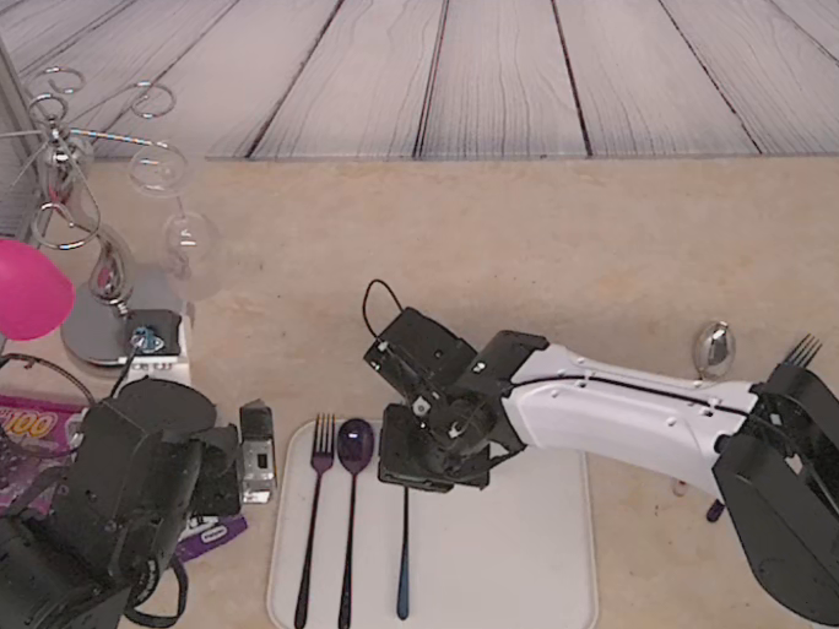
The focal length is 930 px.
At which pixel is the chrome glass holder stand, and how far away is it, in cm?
(72, 162), 83.7 cm
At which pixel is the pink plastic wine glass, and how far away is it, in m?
(20, 288), 0.878 m
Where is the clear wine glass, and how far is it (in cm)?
(198, 259), 95.7 cm
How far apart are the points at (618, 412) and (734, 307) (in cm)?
54.5
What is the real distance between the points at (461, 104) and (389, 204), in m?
0.160
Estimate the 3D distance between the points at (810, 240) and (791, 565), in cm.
70.7
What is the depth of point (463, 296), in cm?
109.7
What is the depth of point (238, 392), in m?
1.017
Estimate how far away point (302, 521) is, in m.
0.910
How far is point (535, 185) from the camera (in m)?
1.221
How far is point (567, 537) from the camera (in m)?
0.894
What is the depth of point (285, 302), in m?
1.097
